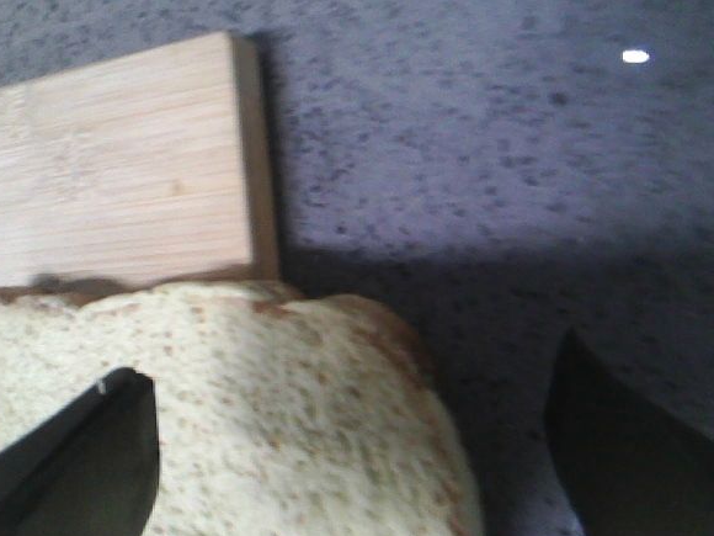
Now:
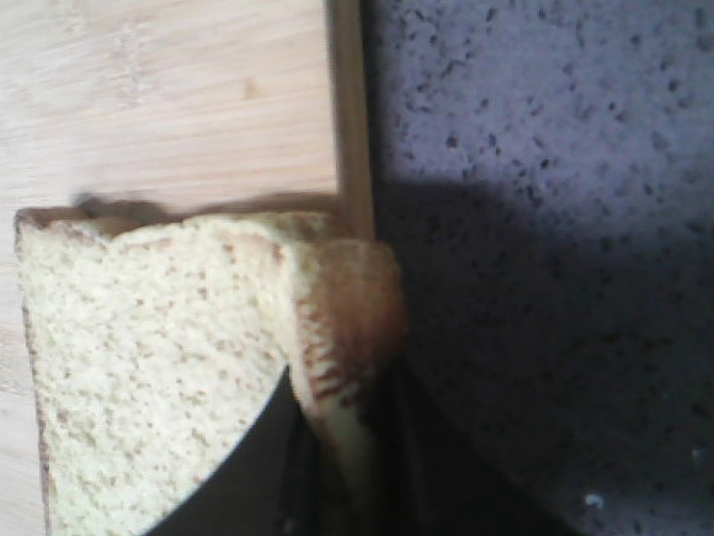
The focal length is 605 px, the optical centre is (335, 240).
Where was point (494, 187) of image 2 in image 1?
[373, 265]
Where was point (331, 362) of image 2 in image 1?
moved
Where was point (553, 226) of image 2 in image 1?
[417, 294]
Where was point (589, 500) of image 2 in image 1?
hidden
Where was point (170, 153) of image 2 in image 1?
[104, 240]
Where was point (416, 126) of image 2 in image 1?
[313, 218]
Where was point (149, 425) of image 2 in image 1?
hidden
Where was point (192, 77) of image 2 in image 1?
[127, 177]
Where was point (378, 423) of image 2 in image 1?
on the gripper
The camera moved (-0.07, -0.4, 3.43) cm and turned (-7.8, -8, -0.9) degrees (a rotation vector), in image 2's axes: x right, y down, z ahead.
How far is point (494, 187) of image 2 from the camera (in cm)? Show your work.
In image 1: (373, 265)
Lens distortion: small
With the camera's turn undone = (373, 265) rotated by (7.8, 8, 0.9) degrees = (460, 183)
Disparity in x = 460 − 494 = -34 px
Pixels from centre = 460 − 335 = 125 px
Depth = (focal length × move right − pixels from centre × move ahead) ÷ disparity = (605 × (-0.07) − 125 × 3.43) ÷ (-34) = (-42.35 − 428.75) ÷ (-34) = -471.1 ÷ (-34) = 13.9 cm
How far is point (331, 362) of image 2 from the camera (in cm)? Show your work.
In image 1: it moved, so can't triangulate
Depth ≈ 9.1 cm
